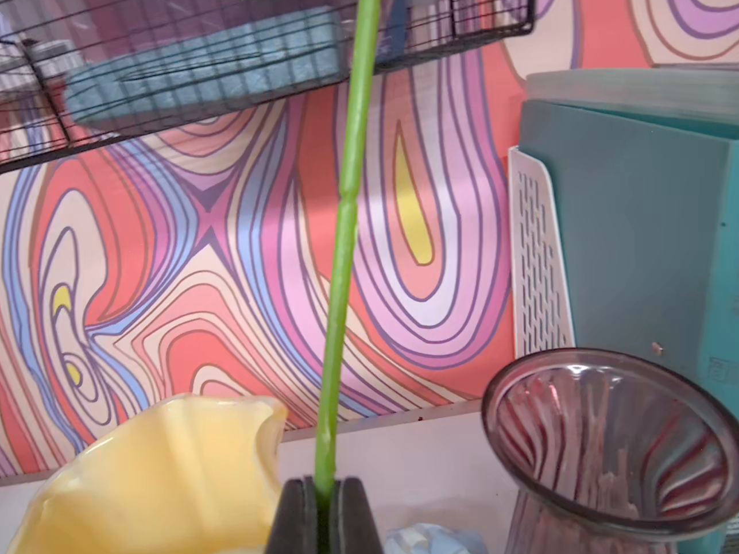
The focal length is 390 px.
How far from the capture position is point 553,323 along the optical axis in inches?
14.70

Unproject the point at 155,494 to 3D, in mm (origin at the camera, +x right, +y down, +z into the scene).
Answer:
(-131, 124, 220)

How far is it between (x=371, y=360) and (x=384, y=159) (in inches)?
9.37

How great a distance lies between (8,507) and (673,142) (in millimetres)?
786

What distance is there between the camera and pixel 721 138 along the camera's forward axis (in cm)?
17.0

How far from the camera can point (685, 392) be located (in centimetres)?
19.4

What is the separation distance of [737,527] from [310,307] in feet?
1.282

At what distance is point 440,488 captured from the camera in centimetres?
41.1

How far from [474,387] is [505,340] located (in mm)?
74

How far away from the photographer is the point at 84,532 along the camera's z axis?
0.624ft

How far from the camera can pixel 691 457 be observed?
18.5 centimetres

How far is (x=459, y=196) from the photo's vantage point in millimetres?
435

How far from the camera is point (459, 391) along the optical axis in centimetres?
53.0

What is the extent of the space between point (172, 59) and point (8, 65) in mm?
287

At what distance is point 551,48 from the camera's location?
1.263ft

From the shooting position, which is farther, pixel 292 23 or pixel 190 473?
pixel 190 473

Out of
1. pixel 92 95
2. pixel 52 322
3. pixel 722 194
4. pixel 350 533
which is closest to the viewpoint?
pixel 350 533

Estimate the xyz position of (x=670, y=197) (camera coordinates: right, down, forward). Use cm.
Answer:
(14.3, -3.5, 20.2)

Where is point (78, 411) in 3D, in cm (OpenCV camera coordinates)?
(-42.1, 18.1, 51.2)

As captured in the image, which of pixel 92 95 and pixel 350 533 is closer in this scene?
pixel 350 533

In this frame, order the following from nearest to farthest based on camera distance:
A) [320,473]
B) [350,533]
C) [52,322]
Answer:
1. [350,533]
2. [320,473]
3. [52,322]

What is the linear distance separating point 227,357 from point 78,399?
232 millimetres

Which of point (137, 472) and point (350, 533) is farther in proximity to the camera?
point (137, 472)
